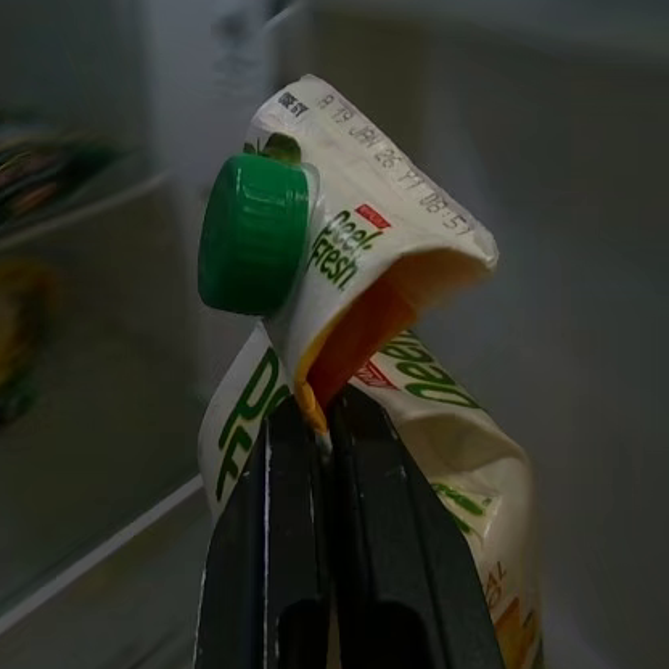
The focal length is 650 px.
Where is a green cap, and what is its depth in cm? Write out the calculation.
Location: (256, 214)
Opposite edges: (240, 313), (268, 159)
Span in the image = sqrt((268 - 240)**2 + (313 - 159)**2) = 157 px
Real span ~ 2.5 cm
Distance from the camera = focal length * real span / span in the image = 650 * 2.5 / 157 = 10.4 cm
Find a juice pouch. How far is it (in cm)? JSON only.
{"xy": [332, 240], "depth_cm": 9.4}
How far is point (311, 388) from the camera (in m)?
0.097
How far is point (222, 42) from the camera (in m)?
0.355
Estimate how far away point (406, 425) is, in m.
0.102
